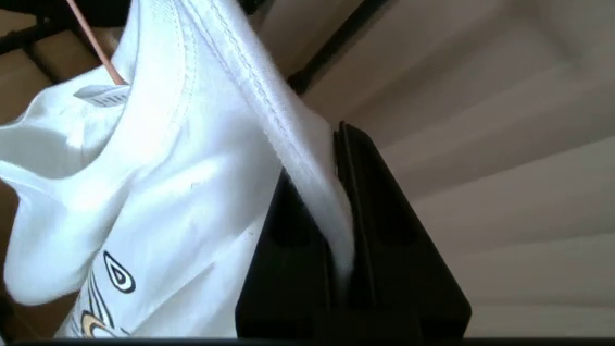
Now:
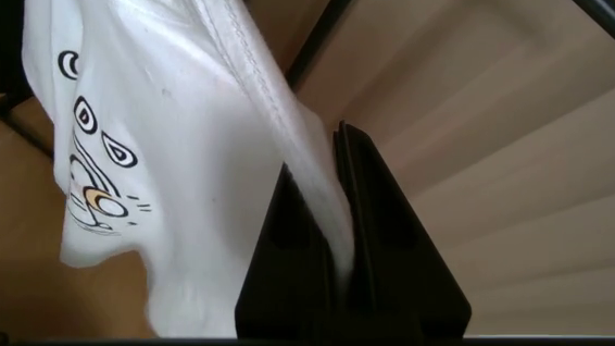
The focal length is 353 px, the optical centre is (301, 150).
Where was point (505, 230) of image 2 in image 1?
[499, 251]
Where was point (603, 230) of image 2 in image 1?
[598, 268]
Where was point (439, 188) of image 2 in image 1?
[442, 198]
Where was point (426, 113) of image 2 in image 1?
[445, 120]
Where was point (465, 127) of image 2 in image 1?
[481, 141]
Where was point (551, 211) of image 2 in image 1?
[549, 241]
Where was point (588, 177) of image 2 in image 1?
[594, 214]
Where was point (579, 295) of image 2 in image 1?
[559, 329]
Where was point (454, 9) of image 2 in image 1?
[496, 19]
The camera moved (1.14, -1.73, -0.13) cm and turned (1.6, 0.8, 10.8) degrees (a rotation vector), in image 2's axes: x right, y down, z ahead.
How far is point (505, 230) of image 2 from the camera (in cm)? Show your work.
Match in image 1: (499, 251)
Lens distortion: small
Without the rotation = (499, 251) rotated by (-1.6, -0.8, -10.8) degrees = (510, 222)
Parallax in y = 222 − 230 = -8 px, too small to triangulate
Estimated depth ≈ 79.2 cm
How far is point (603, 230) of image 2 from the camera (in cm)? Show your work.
Match in image 1: (598, 268)
Lens distortion: too large to triangulate
Estimated depth ≈ 65.6 cm
